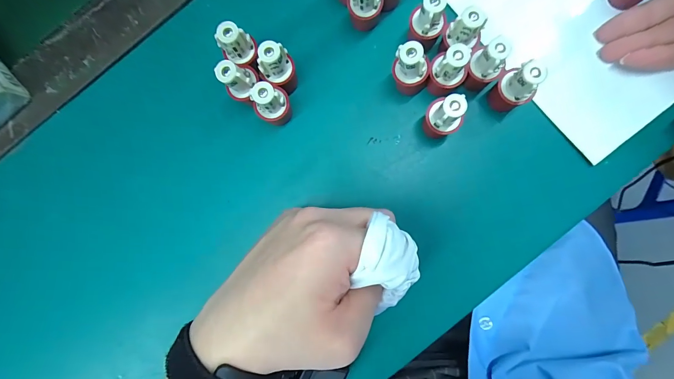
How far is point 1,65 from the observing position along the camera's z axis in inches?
9.43

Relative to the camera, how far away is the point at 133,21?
24.1cm

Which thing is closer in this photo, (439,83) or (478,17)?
(478,17)

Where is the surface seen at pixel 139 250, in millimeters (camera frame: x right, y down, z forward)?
(-320, 98, 512)

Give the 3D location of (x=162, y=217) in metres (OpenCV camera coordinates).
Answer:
(-0.293, 0.047, 0.528)

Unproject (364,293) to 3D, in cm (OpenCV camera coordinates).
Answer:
(1.4, 5.3, 16.2)

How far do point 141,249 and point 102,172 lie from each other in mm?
139

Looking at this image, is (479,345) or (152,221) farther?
(152,221)

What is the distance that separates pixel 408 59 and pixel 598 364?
297mm

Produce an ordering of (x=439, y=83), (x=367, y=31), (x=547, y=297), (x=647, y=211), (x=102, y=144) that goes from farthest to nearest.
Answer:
(x=647, y=211)
(x=102, y=144)
(x=547, y=297)
(x=367, y=31)
(x=439, y=83)

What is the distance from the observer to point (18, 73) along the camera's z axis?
24.8cm

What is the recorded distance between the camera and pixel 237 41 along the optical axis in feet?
0.652

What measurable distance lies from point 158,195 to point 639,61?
59.8cm

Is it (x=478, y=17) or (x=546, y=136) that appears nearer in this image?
(x=478, y=17)

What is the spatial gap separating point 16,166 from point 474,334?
1.550 feet

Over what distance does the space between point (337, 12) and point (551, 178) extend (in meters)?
0.195

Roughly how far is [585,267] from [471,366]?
145 millimetres

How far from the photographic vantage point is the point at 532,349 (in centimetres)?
27.0

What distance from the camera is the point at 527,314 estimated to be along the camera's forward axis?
0.281 m

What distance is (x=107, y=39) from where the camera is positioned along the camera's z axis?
0.800 ft

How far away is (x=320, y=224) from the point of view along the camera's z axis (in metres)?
0.155

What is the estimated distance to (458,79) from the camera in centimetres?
20.4

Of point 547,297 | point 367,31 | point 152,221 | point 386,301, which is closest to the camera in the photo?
point 386,301
